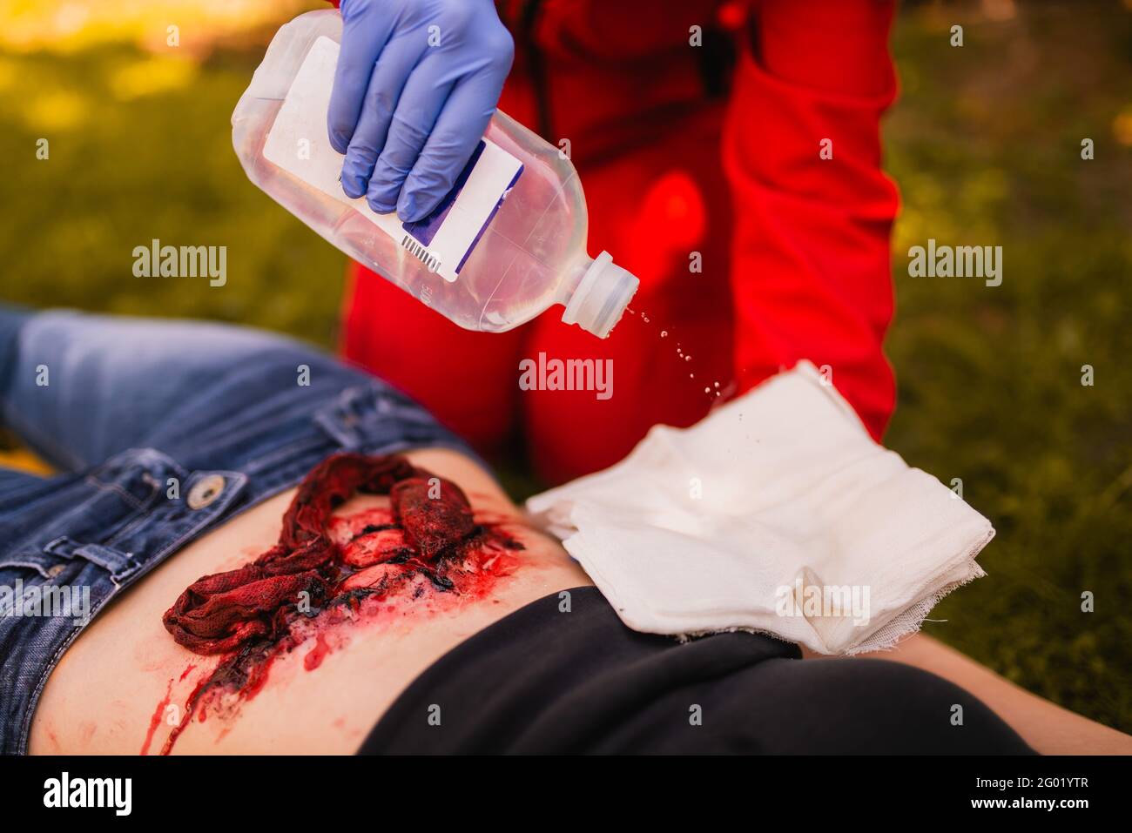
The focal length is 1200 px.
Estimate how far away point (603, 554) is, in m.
0.522
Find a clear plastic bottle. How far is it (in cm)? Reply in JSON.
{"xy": [501, 251], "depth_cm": 57.1}
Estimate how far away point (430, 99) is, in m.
0.526
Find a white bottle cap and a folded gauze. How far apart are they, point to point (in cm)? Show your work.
White bottle cap: at (601, 297), depth ≈ 52.8 cm
Folded gauze: at (771, 525), depth ≈ 54.9 cm
Gap in the image plane ≈ 12.9 cm
Depth gap = 54.9 - 52.8 = 2.1 cm
Distance = √(gap in the image plane² + depth gap²) = √(12.9² + 2.1²) = 13.1 cm
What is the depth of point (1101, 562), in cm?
75.6
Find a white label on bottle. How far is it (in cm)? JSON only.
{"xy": [325, 171], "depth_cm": 55.5}
